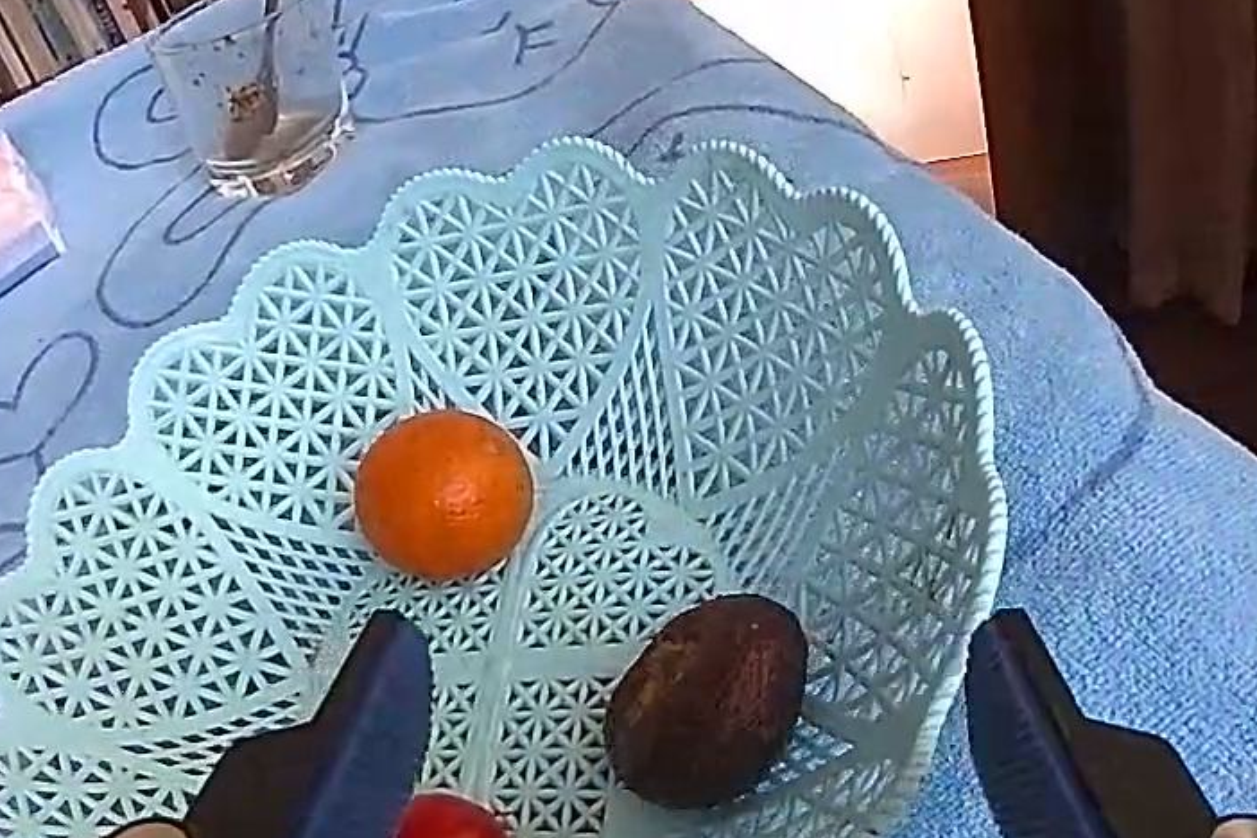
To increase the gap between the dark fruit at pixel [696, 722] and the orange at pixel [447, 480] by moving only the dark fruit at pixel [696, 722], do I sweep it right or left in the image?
Right
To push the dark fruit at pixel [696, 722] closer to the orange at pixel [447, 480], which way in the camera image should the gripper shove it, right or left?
Left
